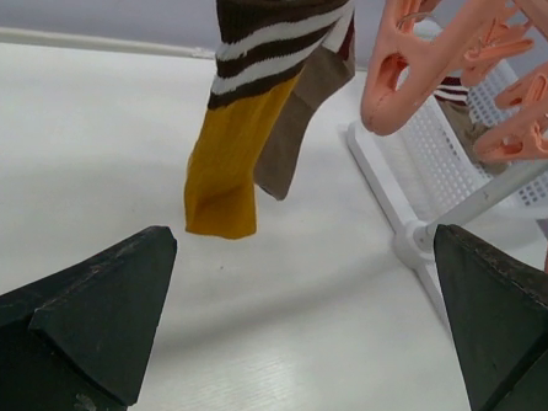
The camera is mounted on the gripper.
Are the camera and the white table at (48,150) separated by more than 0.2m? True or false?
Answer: true
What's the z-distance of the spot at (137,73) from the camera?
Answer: about 0.558m
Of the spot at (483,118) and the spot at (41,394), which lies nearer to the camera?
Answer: the spot at (41,394)
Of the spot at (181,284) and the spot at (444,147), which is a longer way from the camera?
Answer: the spot at (444,147)
